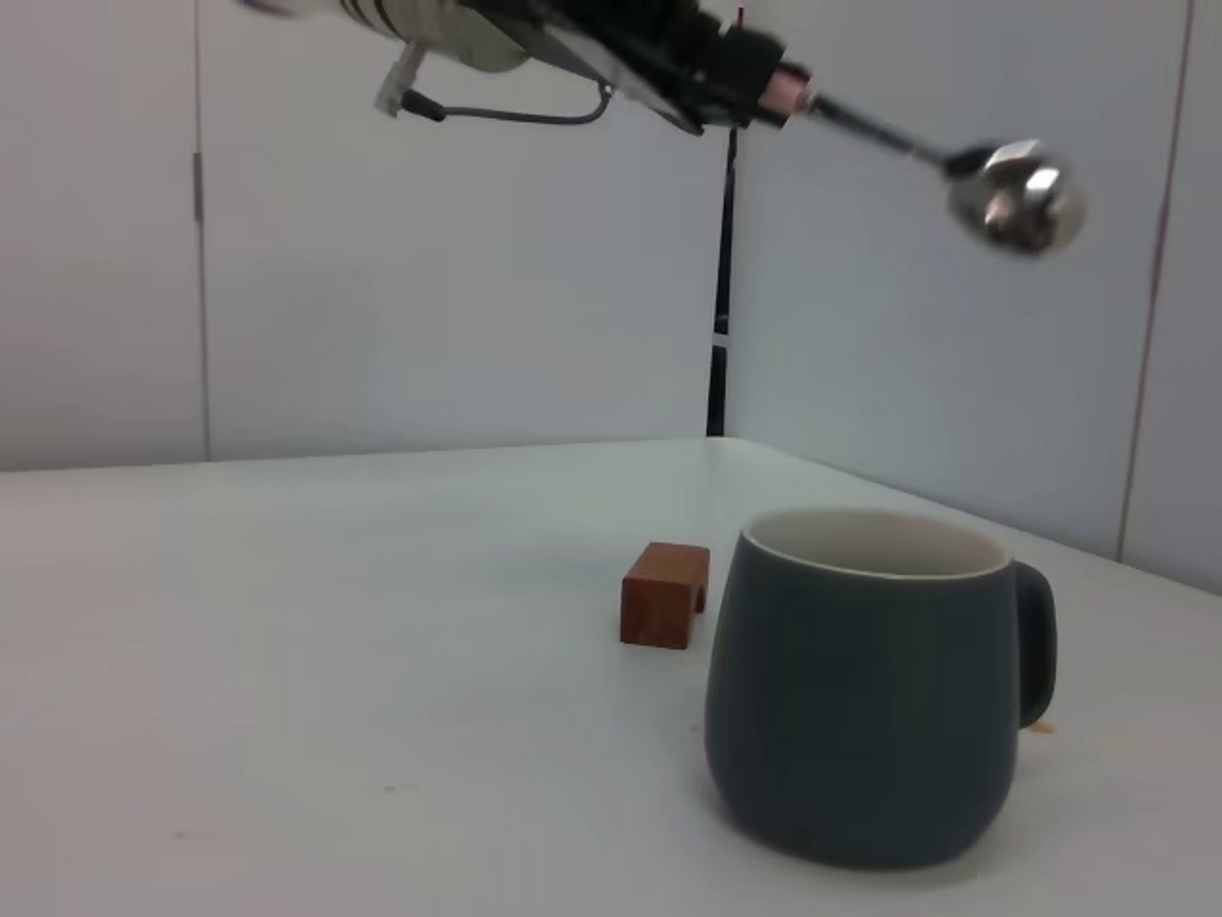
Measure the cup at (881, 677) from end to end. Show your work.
Actual span ~ 11.2 cm
Endpoints: (850, 868), (909, 514)
Span in pixels = sqrt((909 - 850)**2 + (868 - 514)**2) = 359 px
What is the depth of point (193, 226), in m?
0.795
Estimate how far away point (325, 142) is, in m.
0.816
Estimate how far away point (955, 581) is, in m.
0.308
